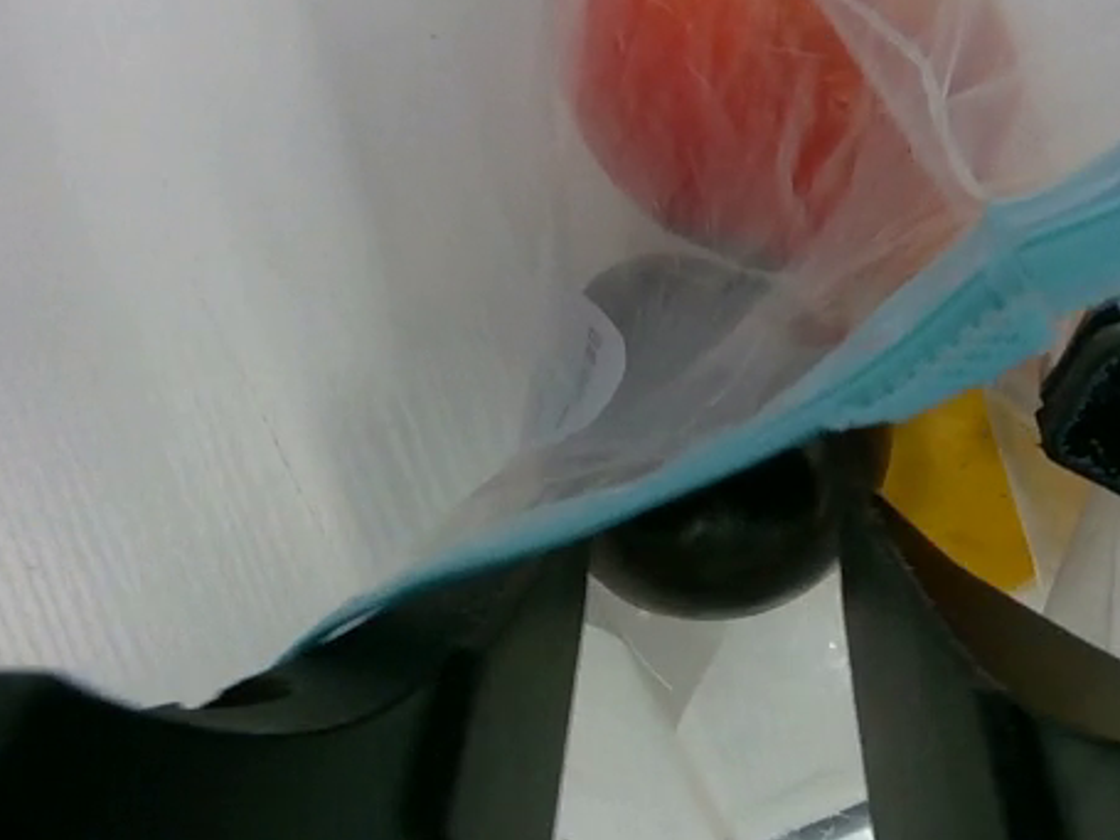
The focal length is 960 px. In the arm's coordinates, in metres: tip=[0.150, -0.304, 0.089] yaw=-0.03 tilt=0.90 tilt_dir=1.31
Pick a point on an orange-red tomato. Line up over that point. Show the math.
Orange-red tomato: pixel (732, 112)
Spot straight below the gripper: (710, 514)
Offset right in the image ≈ 0.024 m
Offset up in the image ≈ 0.083 m
Image right, in the arm's axes = (cos(yaw), sin(yaw)) = (cos(-0.03), sin(-0.03)) = (1.000, -0.030)
Image up, in the arm's axes = (-sin(yaw), cos(yaw)) = (0.030, 1.000)
Move = offset right * image right + offset up * image up = 0.024 * (1.000, -0.030) + 0.083 * (0.030, 1.000) = (0.026, 0.082) m
New position = tip + move = (0.150, -0.304) + (0.026, 0.082) = (0.176, -0.222) m
Length of the move = sqrt(0.026^2 + 0.082^2) = 0.086 m
Lined up to begin with (within 0.02 m)? 0.086 >= 0.02, so no
